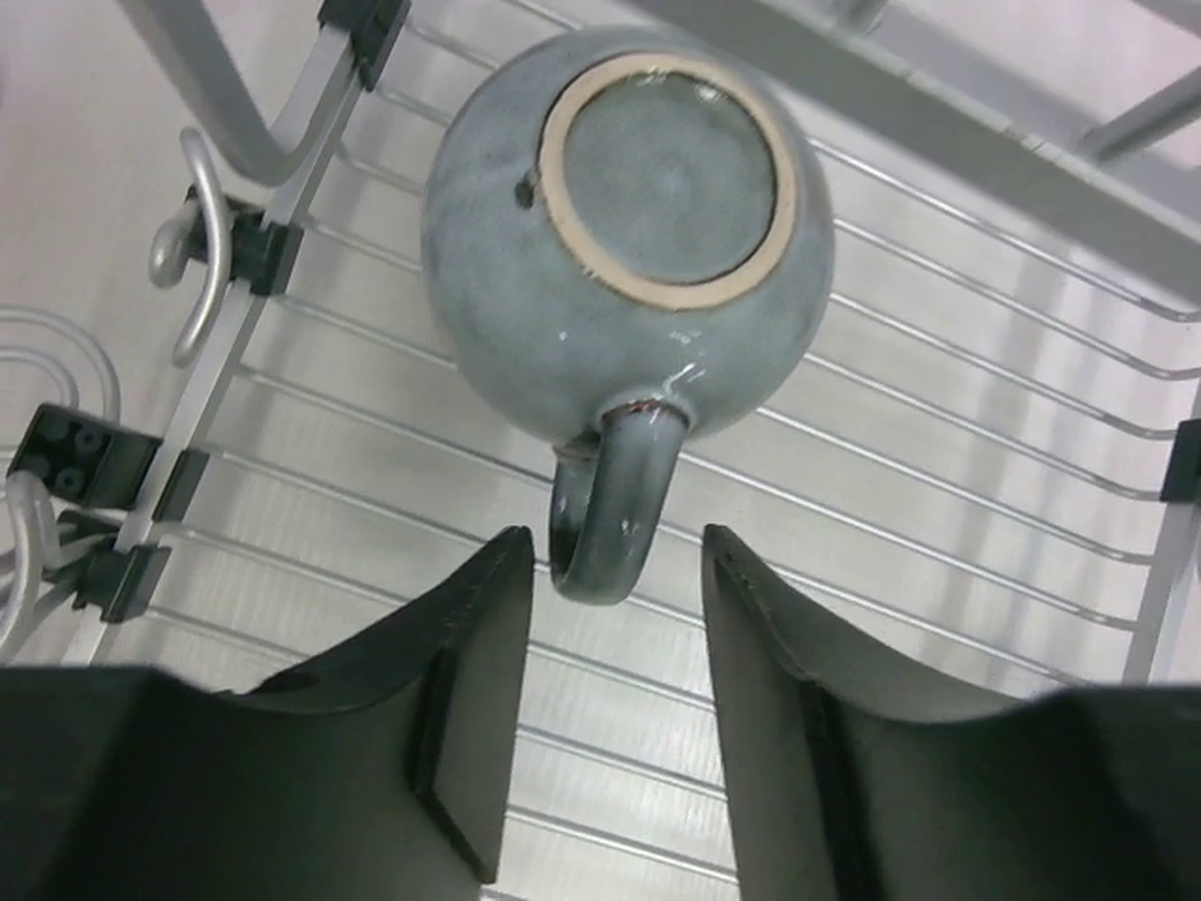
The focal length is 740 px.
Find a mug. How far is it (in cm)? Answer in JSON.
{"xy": [627, 226], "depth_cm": 14.1}
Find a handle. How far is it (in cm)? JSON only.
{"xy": [610, 488], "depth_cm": 14.8}
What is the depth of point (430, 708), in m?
0.073
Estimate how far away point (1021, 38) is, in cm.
31.5
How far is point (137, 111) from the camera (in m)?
0.248
